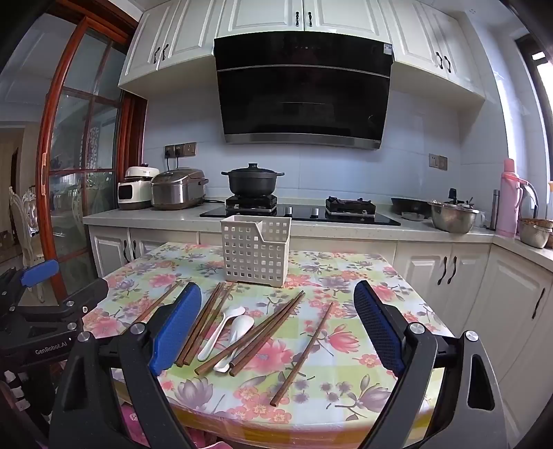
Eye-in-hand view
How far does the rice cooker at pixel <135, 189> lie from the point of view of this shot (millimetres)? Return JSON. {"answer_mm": 1001}
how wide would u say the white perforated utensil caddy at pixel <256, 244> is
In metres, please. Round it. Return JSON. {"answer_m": 0.15}
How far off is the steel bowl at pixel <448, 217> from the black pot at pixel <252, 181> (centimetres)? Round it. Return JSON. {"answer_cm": 85}
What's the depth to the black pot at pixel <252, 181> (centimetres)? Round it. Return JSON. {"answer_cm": 92}
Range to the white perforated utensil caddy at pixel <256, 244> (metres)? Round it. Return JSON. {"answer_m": 0.46}
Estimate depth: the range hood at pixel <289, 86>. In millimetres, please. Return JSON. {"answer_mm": 919}
